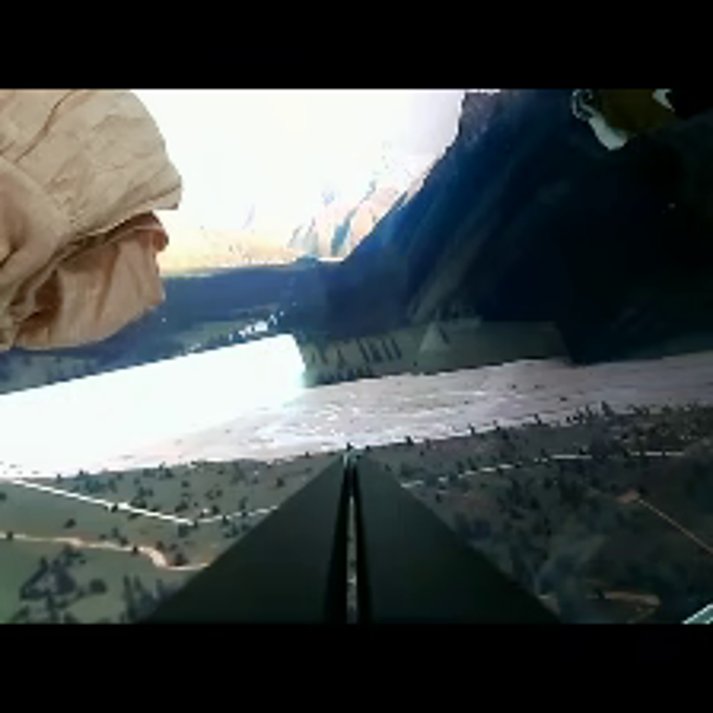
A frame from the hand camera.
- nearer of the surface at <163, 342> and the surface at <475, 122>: the surface at <163, 342>
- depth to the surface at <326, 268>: 72.3 cm
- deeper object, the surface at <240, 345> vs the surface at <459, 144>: the surface at <459, 144>
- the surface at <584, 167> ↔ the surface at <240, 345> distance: 53.2 cm
